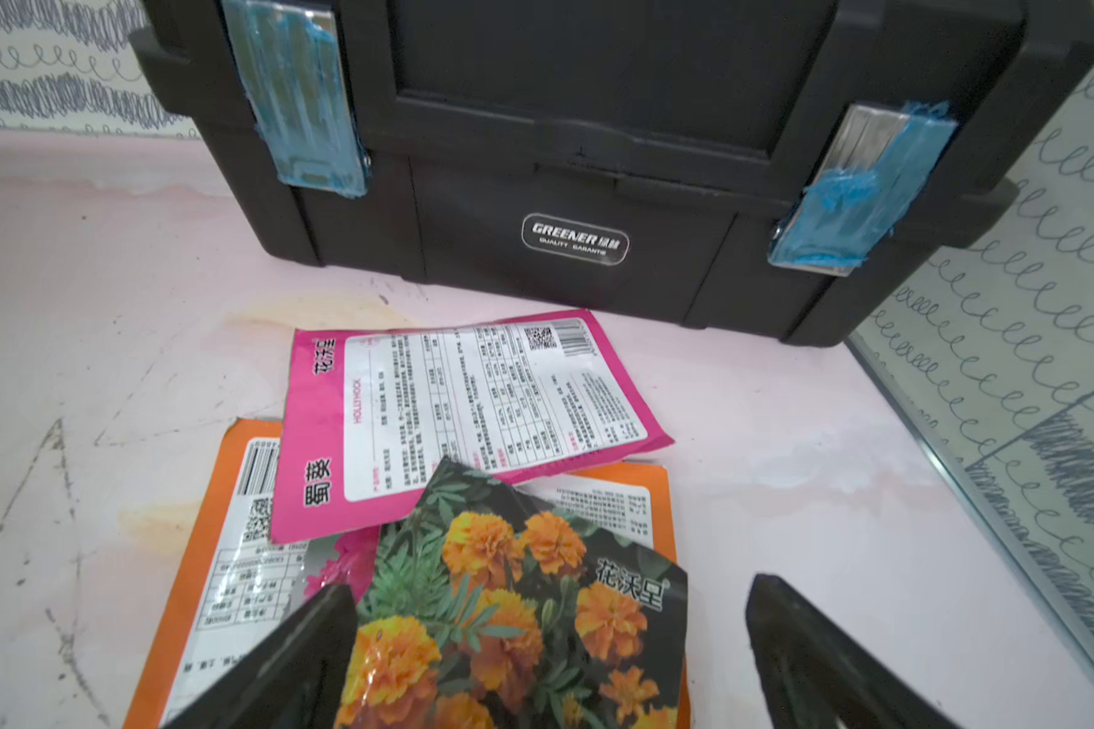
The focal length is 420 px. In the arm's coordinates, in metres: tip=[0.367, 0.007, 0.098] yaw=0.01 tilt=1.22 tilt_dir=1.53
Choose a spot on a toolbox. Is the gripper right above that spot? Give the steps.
Toolbox: pixel (575, 128)
Where the gripper would land: (527, 661)
Gap right in the picture: about 0.008 m
Gap up in the picture: about 0.170 m
Picture right, in the arm's axes = (cos(yaw), sin(yaw)) = (cos(0.01), sin(0.01)) = (1.000, 0.010)
Picture up, in the arm's axes = (-sin(yaw), cos(yaw)) = (-0.010, 1.000)
Move = gap right * picture right + gap up * picture up = 0.008 * (1.000, 0.010) + 0.170 * (-0.010, 1.000) = (0.006, 0.170) m
New position = tip + move = (0.367, 0.007) + (0.006, 0.170) = (0.373, 0.177) m
Length of the move = sqrt(0.006^2 + 0.170^2) = 0.170 m
Lined up (within 0.02 m)? 0.170 >= 0.02, so no
